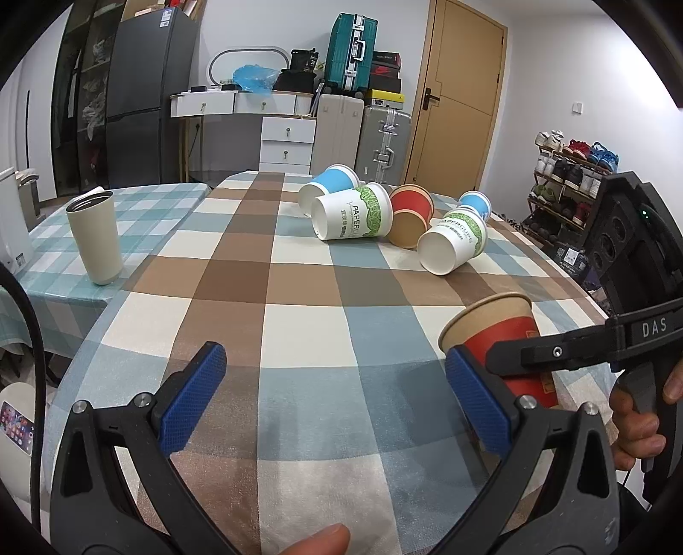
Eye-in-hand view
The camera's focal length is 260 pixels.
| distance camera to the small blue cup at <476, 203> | 19.5 in |
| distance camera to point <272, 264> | 11.7 in |
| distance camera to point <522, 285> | 14.0 in |
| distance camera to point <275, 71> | 64.9 in |
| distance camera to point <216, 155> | 85.9 in |
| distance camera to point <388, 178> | 86.6 in |
